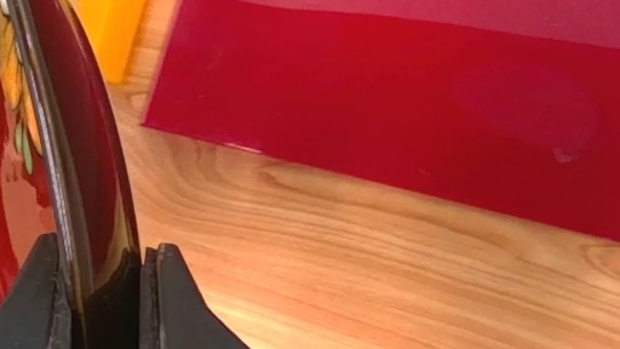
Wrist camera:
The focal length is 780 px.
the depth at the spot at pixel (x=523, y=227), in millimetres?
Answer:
I'd say 309 mm.
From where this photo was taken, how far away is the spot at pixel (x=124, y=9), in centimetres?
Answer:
It's roughly 37.6 cm from the lens.
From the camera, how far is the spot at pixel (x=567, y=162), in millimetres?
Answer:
306 mm, roughly.
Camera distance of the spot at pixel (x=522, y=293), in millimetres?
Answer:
Its depth is about 305 mm.
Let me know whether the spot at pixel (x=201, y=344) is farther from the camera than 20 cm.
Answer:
No
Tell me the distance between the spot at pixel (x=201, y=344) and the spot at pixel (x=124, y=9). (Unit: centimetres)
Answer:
Around 31.2 cm.
